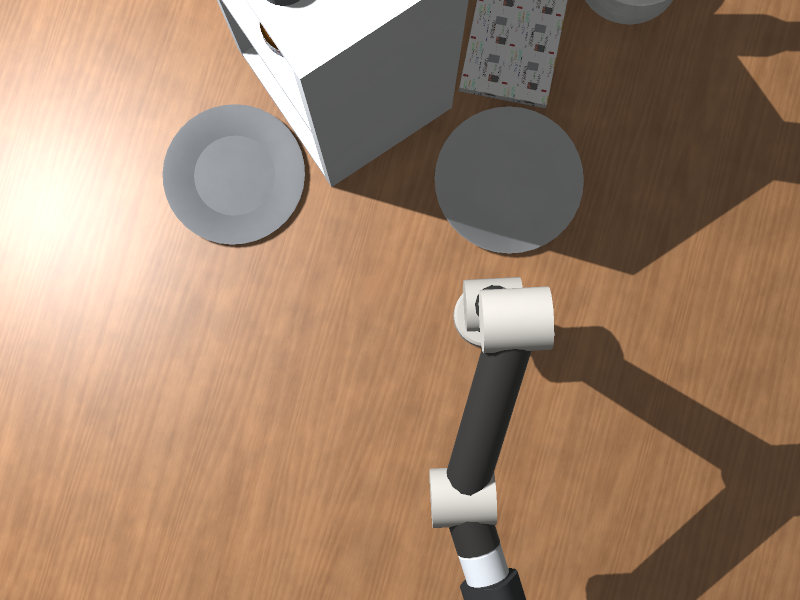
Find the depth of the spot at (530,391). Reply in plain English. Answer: The image puts the spot at (530,391) at a depth of 194 centimeters.
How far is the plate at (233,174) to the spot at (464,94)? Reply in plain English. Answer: distance from the plate at (233,174) to the spot at (464,94) is roughly 39 centimeters
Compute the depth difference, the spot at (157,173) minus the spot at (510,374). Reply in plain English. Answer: Depth-wise, the spot at (157,173) exceeds the spot at (510,374) by 53 centimeters.
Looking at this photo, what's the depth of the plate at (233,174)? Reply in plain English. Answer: The depth of the plate at (233,174) is 197 centimeters.
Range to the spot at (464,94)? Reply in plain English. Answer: Looking through the camera, the spot at (464,94) is about 198 centimeters away.
